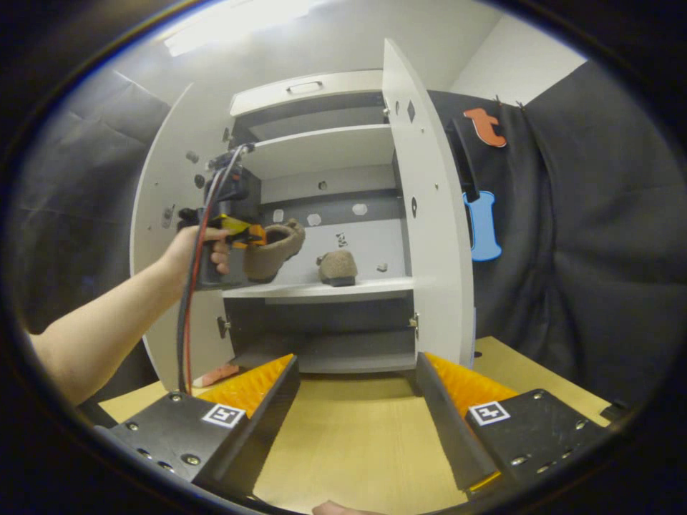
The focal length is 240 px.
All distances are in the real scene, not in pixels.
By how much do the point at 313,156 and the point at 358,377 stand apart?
0.760 m

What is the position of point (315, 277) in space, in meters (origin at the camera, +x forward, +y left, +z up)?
(0.778, 0.095, -0.077)

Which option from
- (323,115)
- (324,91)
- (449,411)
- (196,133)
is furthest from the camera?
(323,115)

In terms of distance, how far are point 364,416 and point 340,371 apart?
13.3 cm

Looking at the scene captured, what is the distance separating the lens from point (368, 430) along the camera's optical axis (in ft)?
1.044

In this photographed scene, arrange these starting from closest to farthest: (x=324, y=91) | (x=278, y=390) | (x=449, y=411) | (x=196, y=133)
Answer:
(x=449, y=411) < (x=278, y=390) < (x=196, y=133) < (x=324, y=91)

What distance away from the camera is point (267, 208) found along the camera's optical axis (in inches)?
31.42

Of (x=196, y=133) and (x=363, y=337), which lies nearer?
(x=196, y=133)

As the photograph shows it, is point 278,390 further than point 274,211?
No

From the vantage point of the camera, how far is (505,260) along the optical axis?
2.484 feet

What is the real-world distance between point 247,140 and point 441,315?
31.51 inches

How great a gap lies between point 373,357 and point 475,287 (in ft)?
1.890

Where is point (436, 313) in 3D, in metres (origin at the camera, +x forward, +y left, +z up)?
(0.299, -0.132, -0.091)

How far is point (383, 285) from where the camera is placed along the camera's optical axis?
0.443m

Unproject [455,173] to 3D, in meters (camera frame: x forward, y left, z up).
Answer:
(0.214, -0.121, 0.106)

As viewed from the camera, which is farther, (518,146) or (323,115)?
(518,146)

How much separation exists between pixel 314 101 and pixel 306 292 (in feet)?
2.034

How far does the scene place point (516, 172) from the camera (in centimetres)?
73.1

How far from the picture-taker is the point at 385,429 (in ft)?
1.033

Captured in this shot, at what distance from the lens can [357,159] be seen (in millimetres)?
705

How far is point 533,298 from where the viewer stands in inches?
29.37

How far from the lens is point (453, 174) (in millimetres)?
213

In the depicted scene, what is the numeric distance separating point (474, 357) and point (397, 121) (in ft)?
2.664
